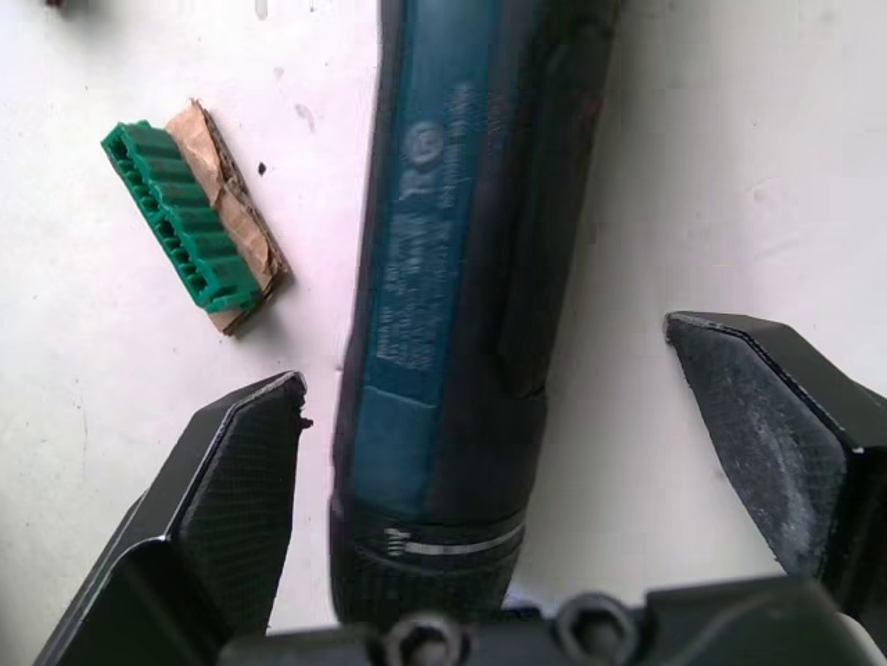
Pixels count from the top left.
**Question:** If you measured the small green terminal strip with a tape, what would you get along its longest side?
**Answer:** about 4.6 cm

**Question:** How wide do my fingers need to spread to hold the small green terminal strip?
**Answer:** about 1.4 cm

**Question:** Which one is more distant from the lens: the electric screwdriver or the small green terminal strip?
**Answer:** the small green terminal strip

